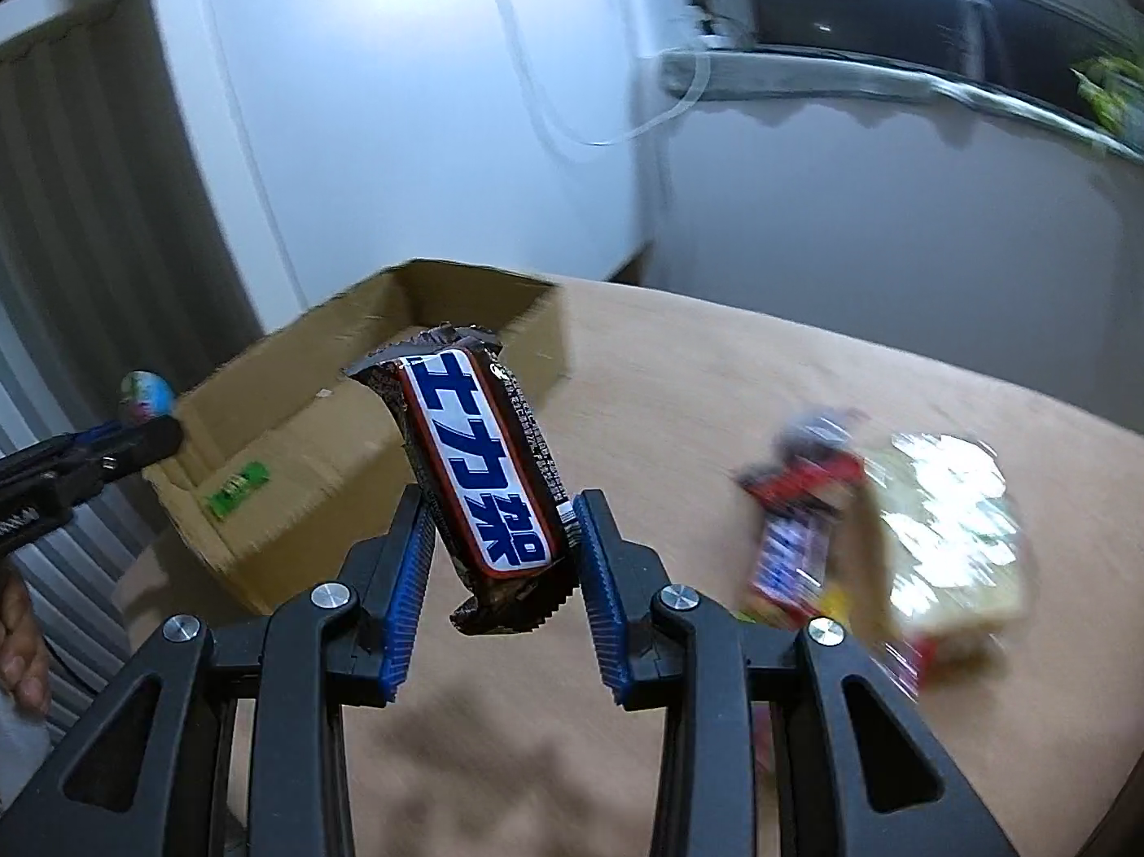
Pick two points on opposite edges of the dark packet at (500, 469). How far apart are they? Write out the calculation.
True size ≈ 2.9 cm
Edge pixels: (428, 501), (548, 449)
Apparent size = sqrt((548 - 428)^2 + (501 - 449)^2) = 131 px
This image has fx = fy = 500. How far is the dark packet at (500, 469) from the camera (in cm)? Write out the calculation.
Distance from the camera = focal length * true size / apparent size = 500 * 2.9 / 131 = 11.1 cm
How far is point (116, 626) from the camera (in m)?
0.374
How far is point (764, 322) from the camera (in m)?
0.339
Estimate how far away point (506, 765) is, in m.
0.144
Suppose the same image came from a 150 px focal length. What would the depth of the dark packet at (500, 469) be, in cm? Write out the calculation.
Distance from the camera = focal length * true size / apparent size = 150 * 2.9 / 131 = 3.3 cm
